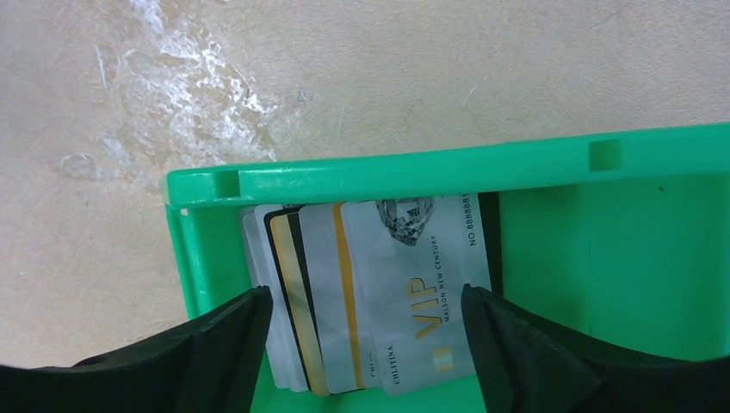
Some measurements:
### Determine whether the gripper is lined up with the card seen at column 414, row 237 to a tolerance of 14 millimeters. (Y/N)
N

